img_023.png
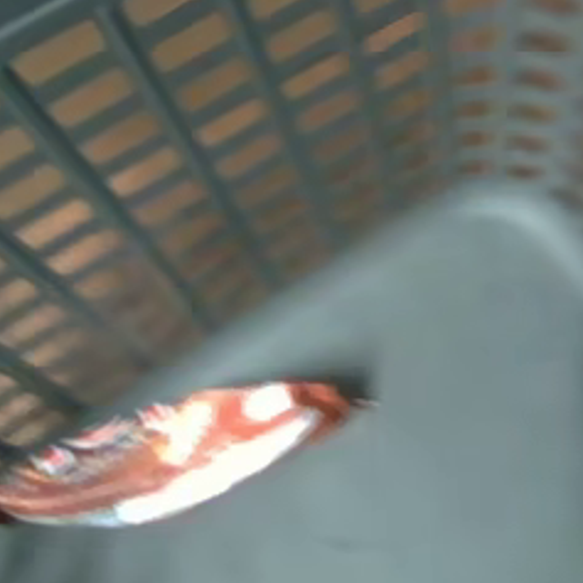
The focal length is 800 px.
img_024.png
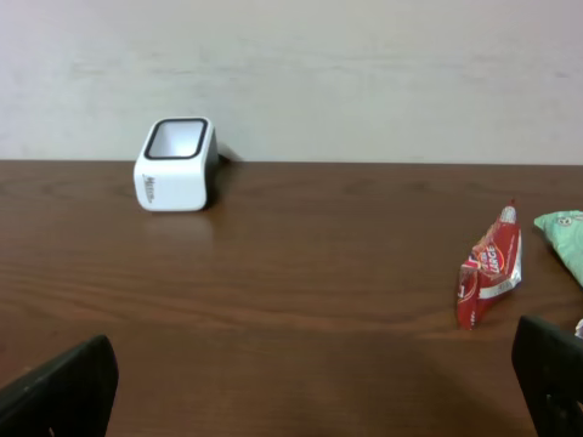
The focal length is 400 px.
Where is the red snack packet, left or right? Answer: Right.
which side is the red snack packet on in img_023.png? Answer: Left.
